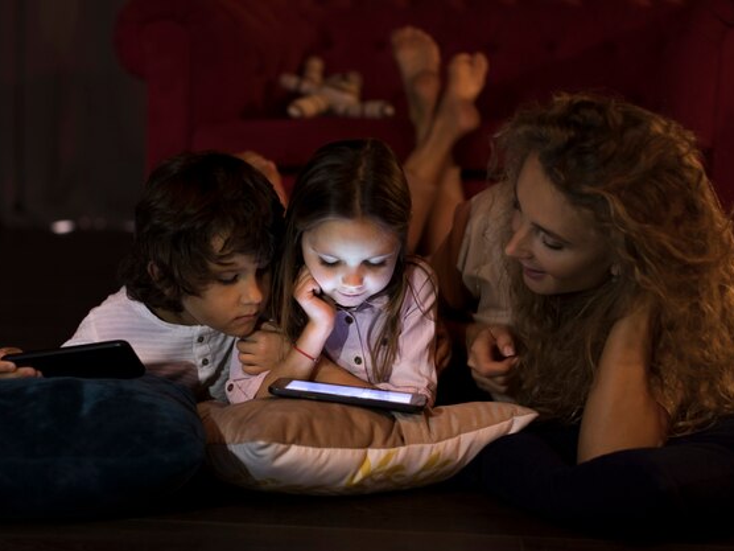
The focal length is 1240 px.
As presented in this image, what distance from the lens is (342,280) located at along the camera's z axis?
1808mm

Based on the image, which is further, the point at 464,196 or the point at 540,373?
the point at 464,196

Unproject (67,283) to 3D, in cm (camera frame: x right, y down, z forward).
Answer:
(-81, 2, 336)

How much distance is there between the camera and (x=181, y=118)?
3195mm

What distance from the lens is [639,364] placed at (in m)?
1.75

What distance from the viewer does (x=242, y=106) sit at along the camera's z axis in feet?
10.9

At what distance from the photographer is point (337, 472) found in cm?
165

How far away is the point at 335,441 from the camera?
1664 millimetres

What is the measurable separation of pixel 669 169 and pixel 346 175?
18.0 inches

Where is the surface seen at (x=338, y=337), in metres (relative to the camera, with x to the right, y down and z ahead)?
(-0.05, 0.10, 1.97)

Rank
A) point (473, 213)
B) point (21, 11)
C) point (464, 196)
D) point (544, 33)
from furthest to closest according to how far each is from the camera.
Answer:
point (21, 11) > point (544, 33) > point (464, 196) > point (473, 213)

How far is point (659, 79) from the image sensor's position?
3.23 metres

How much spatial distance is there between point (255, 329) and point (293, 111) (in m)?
1.49

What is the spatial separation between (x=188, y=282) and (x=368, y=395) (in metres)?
0.32

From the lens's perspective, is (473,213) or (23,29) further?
(23,29)

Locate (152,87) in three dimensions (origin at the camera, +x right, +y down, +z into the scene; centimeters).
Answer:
(-55, -48, 320)

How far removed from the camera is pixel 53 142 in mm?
4636

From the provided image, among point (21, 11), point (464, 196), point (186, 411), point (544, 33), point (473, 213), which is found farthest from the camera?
point (21, 11)

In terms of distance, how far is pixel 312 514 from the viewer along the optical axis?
5.38 feet

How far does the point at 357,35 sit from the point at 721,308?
209cm

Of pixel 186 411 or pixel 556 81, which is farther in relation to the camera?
pixel 556 81

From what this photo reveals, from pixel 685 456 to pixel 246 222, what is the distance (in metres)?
0.70

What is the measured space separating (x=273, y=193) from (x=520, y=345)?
1.50 feet
